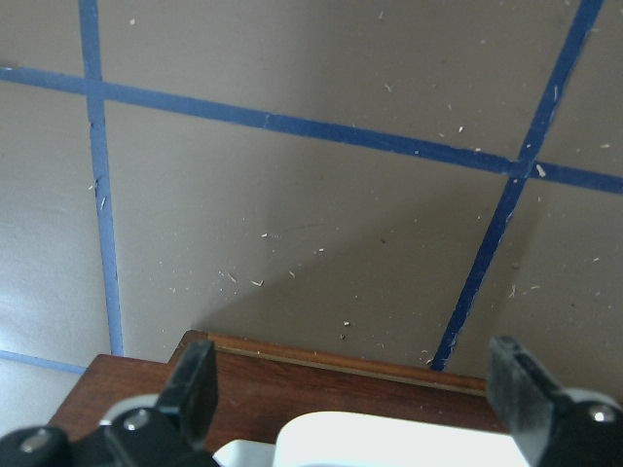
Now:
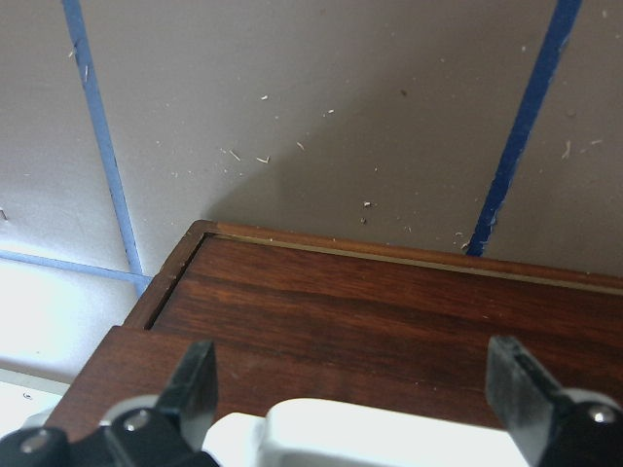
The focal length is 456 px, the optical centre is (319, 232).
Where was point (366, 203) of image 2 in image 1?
[346, 323]
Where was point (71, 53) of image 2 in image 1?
[91, 187]
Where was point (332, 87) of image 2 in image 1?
[324, 232]
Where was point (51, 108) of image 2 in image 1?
[62, 228]
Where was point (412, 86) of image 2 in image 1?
[390, 236]
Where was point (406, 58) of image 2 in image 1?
[386, 216]
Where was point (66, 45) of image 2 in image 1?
[88, 180]
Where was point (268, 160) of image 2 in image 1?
[261, 283]
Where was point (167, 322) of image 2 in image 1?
hidden
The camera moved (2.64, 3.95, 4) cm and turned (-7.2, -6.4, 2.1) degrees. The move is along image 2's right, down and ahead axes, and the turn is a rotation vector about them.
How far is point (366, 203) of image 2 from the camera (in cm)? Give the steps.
In image 1: (346, 323)
Lens distortion: small
Corrected for the turn = (346, 323) rotated by (7.2, 6.4, -2.1) degrees = (399, 263)
Disparity in y = 263 - 203 = 60 px
Pixels from centre = 263 - 232 = 31 px
Depth = (focal length * move down - pixels from centre * move ahead) / disparity = (456 * 3.95 - 31 * 4) / 60 = (1801.2 - 124) / 60 = 1677.2 / 60 = 28.0 cm
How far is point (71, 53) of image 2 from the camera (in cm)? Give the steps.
In image 1: (91, 187)
Lens distortion: small
Corrected for the turn = (91, 187) rotated by (7.2, 6.4, -2.1) degrees = (146, 139)
Disparity in y = 139 - 53 = 86 px
Pixels from centre = 139 - 232 = -93 px
Depth = (focal length * move down - pixels from centre * move ahead) / disparity = (456 * 3.95 - (-93) * 4) / 86 = (1801.2 - (-372)) / 86 = 2173.2 / 86 = 25.3 cm
